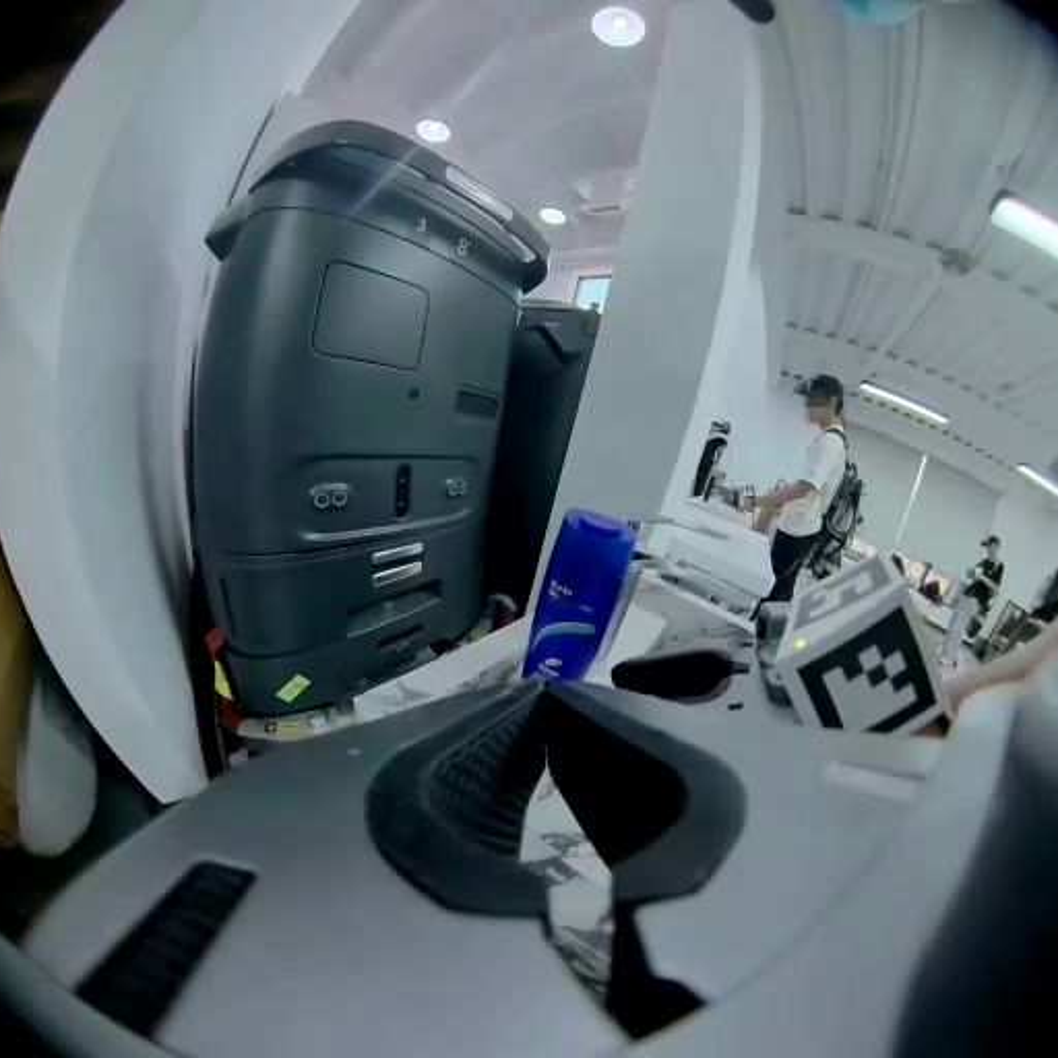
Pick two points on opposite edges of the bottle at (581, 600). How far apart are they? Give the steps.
Actual size: about 5.3 cm
Opposite edges: (542, 589), (616, 610)
Size in the image = sqrt((616 - 542)^2 + (610 - 589)^2) = 77 px
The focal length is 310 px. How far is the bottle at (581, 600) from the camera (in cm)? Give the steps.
Distance from the camera = focal length * actual size / size in the image = 310 * 5.3 / 77 = 21.3 cm
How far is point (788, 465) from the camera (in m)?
4.168
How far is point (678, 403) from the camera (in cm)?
51.6
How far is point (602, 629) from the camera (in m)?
0.211
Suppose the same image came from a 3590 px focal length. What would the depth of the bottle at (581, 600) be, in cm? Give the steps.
Distance from the camera = focal length * actual size / size in the image = 3590 * 5.3 / 77 = 247.1 cm
